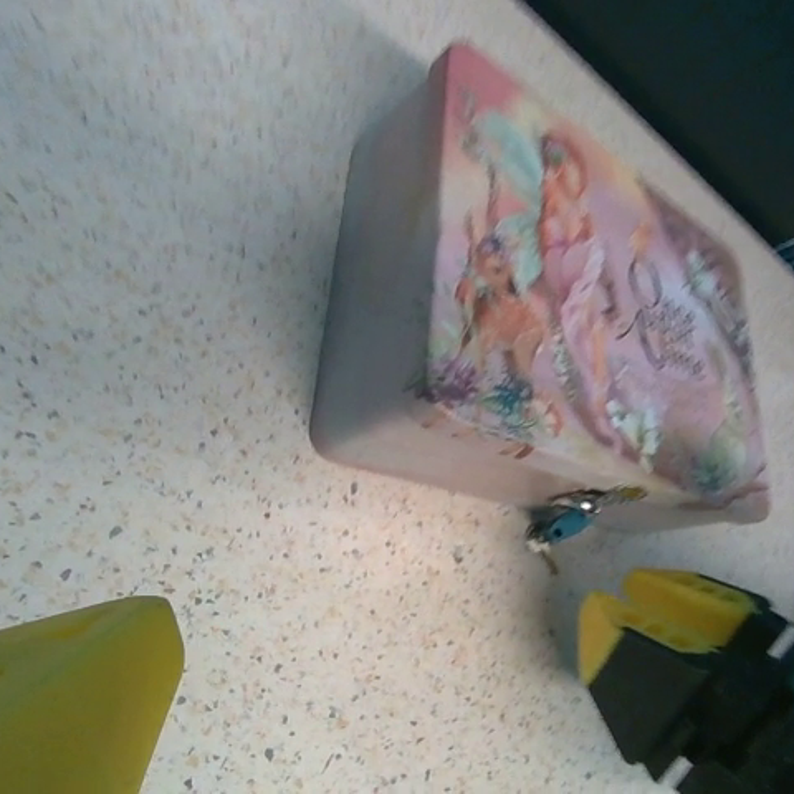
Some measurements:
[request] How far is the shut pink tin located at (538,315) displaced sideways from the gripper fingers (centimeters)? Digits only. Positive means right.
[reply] 1.6
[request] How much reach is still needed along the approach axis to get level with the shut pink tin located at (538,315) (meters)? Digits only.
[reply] 0.185
